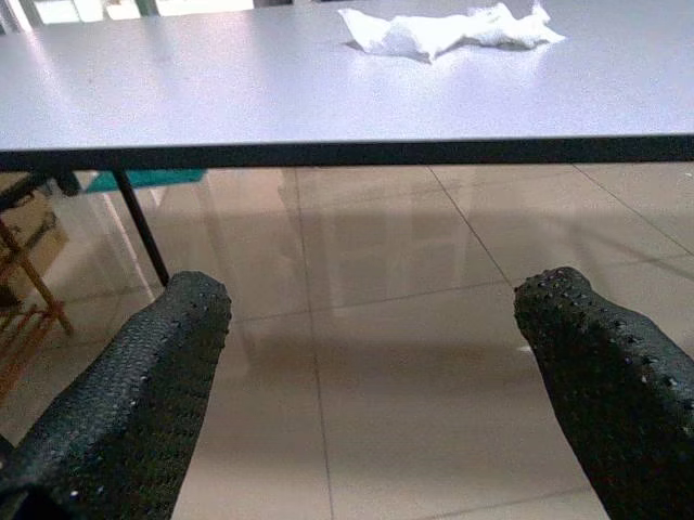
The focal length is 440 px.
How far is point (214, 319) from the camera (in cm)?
8.6
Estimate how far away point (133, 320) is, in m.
0.073
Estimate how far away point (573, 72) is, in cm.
34.8
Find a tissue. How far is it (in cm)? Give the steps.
Pixel: (444, 29)
Endpoints: (353, 38), (552, 29)
Size in the image = √((552 - 353)² + (38 - 29)²) = 199 px
Real size ≈ 19.7 cm
Depth = focal length · real size / size in the image = 440 · 19.7 / 199 = 43.6 cm
